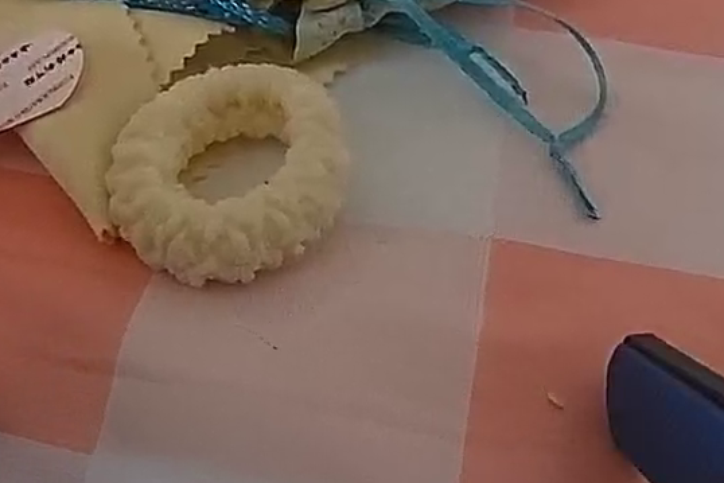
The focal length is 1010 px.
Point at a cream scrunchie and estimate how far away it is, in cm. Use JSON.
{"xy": [257, 229], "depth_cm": 16.6}
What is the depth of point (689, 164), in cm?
18.5
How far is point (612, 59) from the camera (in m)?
0.205
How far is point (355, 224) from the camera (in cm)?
17.8
